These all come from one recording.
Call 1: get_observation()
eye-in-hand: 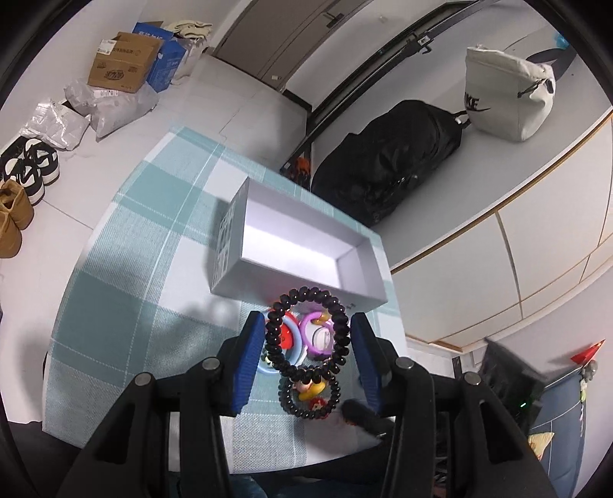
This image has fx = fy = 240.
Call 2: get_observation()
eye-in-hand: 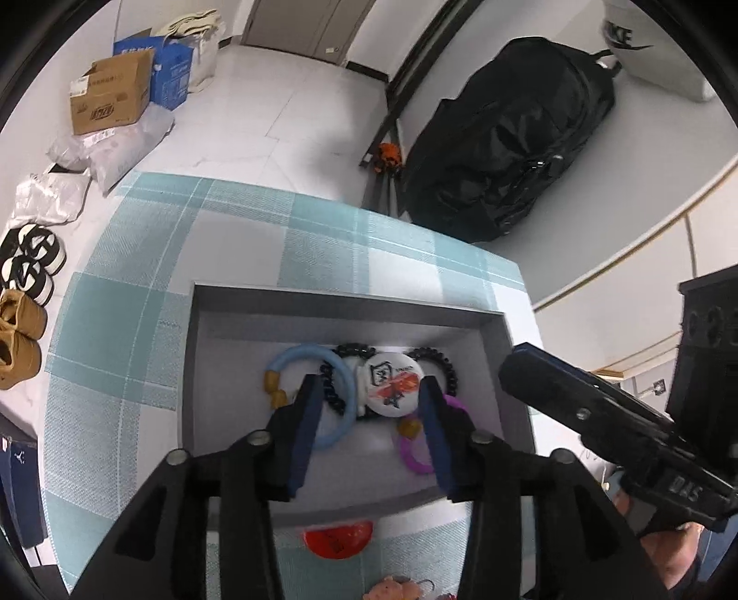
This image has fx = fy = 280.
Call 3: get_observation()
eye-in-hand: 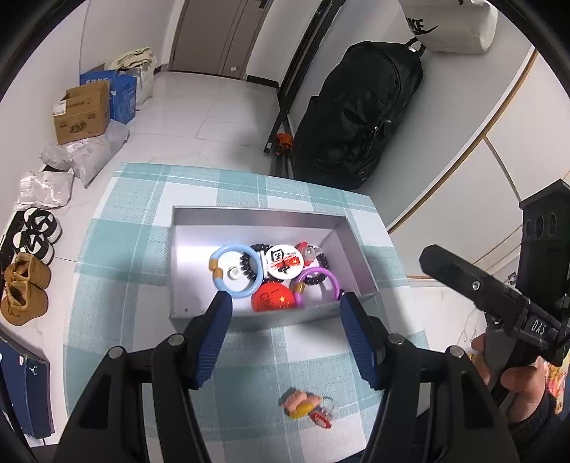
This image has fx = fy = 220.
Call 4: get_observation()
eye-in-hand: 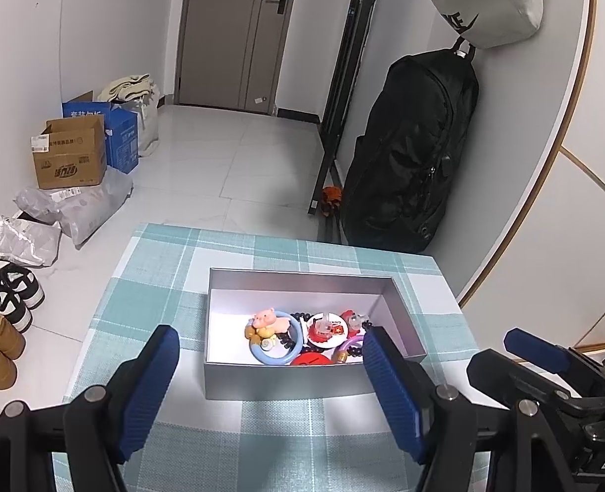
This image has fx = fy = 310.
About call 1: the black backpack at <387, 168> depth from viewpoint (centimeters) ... 50
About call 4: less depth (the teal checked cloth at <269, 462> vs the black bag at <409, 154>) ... teal checked cloth
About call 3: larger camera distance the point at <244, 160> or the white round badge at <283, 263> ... point at <244, 160>
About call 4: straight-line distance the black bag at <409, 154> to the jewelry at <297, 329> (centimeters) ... 37
